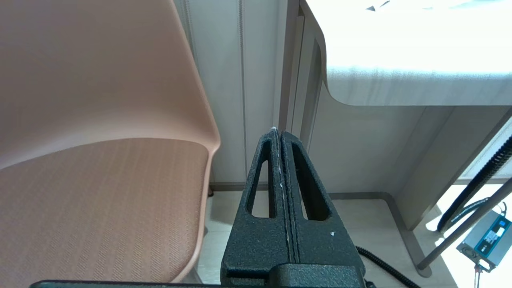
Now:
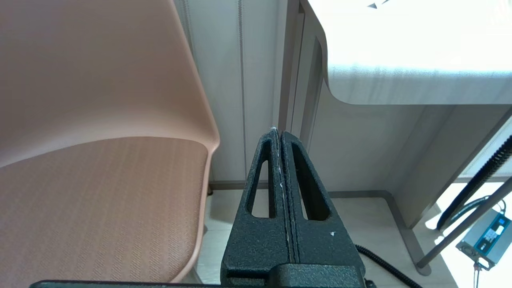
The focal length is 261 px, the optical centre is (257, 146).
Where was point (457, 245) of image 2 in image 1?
[457, 247]
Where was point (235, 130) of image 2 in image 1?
[235, 131]
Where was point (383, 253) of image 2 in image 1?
[383, 255]
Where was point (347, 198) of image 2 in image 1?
[347, 200]
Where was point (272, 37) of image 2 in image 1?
[272, 39]
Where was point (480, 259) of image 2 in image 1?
[480, 261]
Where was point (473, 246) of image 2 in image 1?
[474, 248]
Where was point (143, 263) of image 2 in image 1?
[144, 263]
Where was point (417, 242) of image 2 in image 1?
[417, 244]
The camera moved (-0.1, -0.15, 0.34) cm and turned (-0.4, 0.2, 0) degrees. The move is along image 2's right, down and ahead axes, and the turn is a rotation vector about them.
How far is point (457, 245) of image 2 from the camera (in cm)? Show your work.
Match in image 1: (457, 247)
Lens distortion: small
With the camera's turn undone = (457, 247) rotated by (0.4, -0.2, 0) degrees = (455, 245)
Shift in x = 455 - 457 = -2 px, too small to triangulate
Depth ≈ 86.9 cm
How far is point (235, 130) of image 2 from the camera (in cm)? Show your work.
Match in image 1: (235, 131)
Lens distortion: small
With the camera's turn undone = (235, 131) rotated by (0.4, -0.2, 0) degrees = (234, 129)
Shift in x = 234 - 235 = -1 px, too small to triangulate
Depth ≈ 84.3 cm
